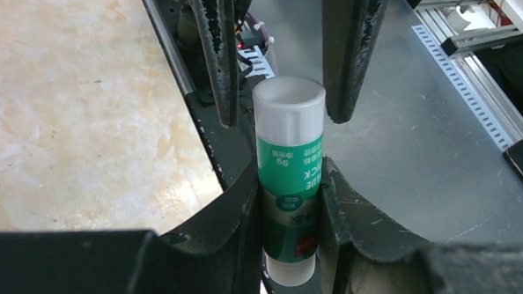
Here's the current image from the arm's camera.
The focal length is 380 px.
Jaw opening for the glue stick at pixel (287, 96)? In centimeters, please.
1.8 centimeters, roughly.

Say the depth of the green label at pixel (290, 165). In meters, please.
It's about 0.104 meters away.

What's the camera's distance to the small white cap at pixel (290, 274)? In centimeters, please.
About 13.1 centimeters.

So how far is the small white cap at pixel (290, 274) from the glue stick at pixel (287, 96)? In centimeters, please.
roughly 6.7 centimeters

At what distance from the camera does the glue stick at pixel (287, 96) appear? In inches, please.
I'd estimate 3.9 inches.

